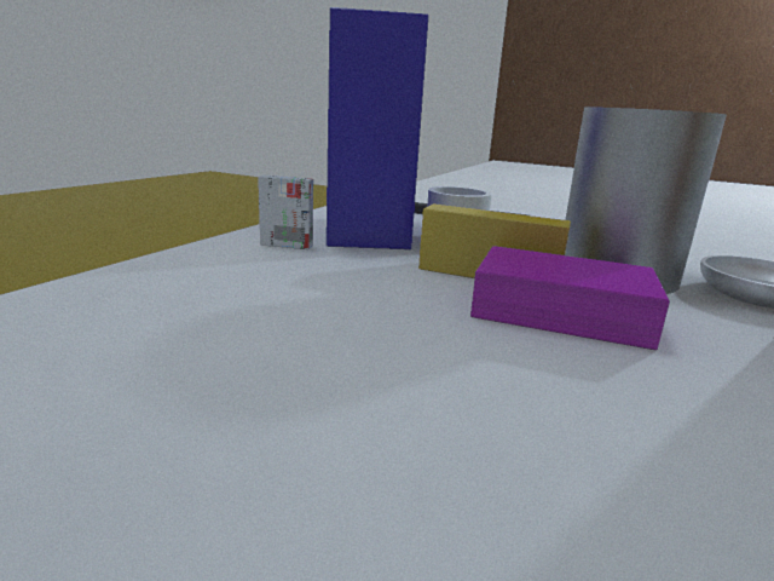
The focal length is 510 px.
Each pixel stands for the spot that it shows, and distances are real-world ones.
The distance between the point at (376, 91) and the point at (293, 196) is 4.0 inches.
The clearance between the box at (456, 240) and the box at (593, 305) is 0.3 inches.
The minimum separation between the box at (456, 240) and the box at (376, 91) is 1.3 inches.
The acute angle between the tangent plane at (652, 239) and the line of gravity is 0°.
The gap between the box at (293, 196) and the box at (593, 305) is 5.8 inches.
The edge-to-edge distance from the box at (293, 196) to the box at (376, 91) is 0.4 inches.
